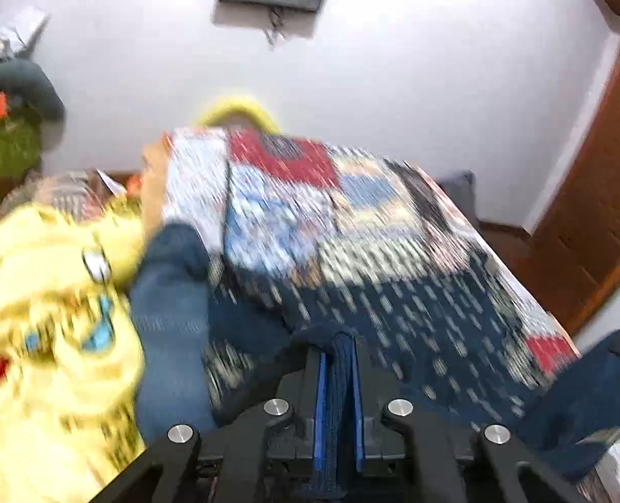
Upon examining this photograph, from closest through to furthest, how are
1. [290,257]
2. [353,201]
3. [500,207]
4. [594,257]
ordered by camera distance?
1. [290,257]
2. [353,201]
3. [594,257]
4. [500,207]

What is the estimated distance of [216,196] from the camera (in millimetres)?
477

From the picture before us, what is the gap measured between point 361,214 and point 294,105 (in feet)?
3.028

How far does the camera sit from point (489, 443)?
0.180ft

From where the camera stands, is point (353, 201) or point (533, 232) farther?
point (533, 232)

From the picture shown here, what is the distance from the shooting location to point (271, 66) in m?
1.148

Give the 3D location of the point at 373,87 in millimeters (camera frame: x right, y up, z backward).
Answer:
(272, 762, -1275)

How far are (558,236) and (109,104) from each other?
2.800 meters

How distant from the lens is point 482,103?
1.371m

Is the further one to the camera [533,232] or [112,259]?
[533,232]

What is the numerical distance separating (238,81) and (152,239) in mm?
1036

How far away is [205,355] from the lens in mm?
332

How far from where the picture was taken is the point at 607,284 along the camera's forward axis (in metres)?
0.877

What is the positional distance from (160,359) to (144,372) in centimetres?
2.5

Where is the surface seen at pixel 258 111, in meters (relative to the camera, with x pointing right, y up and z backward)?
(-0.233, 0.613, -1.256)

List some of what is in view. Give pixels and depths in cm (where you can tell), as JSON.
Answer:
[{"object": "patchwork bed cover", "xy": [390, 195], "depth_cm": 62.8}, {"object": "yellow garment", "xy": [49, 327]}]

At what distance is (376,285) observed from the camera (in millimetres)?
426

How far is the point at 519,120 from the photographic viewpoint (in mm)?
1447
